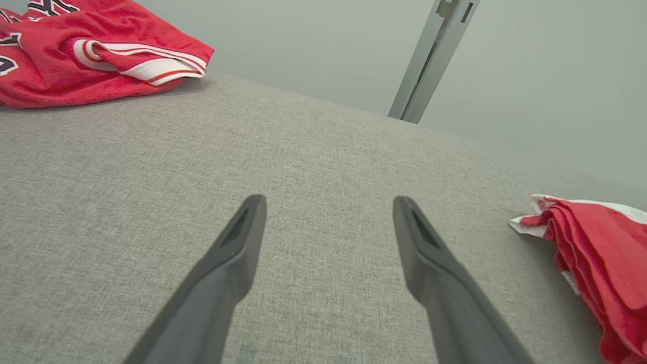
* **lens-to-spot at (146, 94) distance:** 0.301 metres.
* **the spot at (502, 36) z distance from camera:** 0.619 metres.
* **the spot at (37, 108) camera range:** 0.252 metres.
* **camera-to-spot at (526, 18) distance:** 0.598 metres.
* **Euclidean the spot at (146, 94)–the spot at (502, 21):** 0.637 metres.
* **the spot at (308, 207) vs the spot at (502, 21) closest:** The spot at (308, 207).
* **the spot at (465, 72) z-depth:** 0.665 metres.
